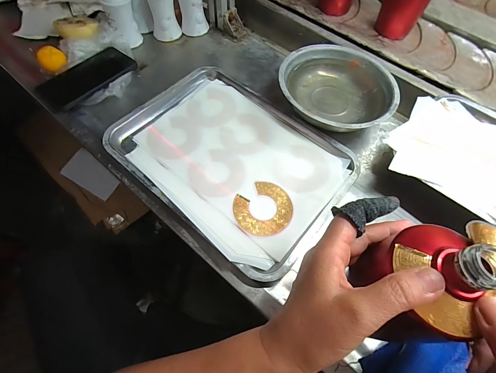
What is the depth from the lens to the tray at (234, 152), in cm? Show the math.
Opposite edges: (116, 121), (286, 275)
Real span across the view: about 35.6 cm
Apparent span = sqrt((286 - 116)^2 + (275 - 121)^2) = 229 px
Focal length: about 260 px
Depth = focal length * real span / apparent span = 260 * 35.6 / 229 = 40.4 cm
